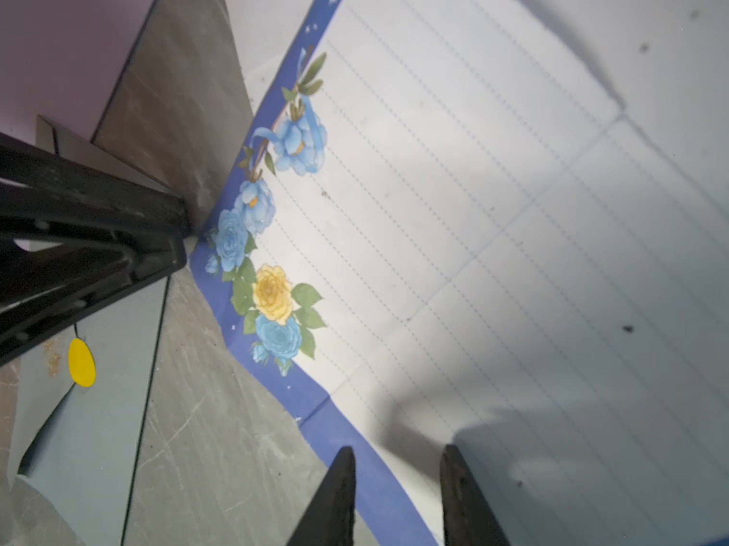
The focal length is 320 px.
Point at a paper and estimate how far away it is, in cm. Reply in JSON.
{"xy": [511, 296], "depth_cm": 8.6}
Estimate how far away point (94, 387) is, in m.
0.173
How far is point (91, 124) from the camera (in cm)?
15.1
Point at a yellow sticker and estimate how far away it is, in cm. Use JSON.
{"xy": [82, 369], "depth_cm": 17.5}
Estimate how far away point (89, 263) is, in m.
0.107
